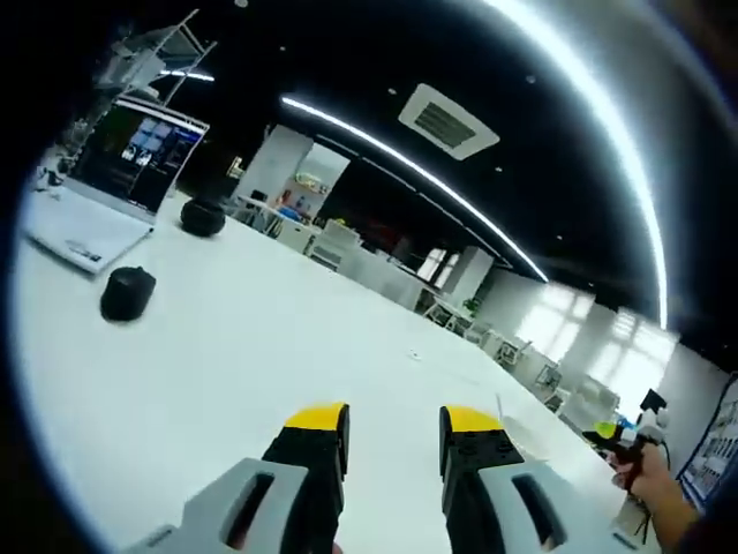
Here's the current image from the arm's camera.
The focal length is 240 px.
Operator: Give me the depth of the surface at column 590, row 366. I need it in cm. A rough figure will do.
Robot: 319 cm from the camera.
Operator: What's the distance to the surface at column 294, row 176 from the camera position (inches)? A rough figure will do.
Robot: Its depth is about 133 in.
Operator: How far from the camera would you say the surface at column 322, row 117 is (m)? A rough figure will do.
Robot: Somewhere near 3.11 m.
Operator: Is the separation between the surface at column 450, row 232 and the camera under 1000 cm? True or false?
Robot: true
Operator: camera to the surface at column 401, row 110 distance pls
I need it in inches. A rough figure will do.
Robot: 89 in, roughly.
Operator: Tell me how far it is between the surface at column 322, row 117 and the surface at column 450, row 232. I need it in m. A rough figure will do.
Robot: approx 4.00 m
